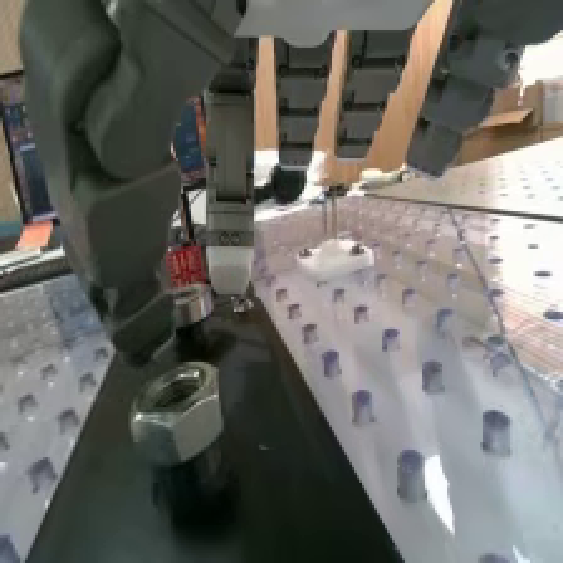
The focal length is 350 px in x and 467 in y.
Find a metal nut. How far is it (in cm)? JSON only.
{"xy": [177, 415], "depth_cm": 6.9}
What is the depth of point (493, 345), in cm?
11.3
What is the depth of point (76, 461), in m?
0.092
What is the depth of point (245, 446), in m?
0.085
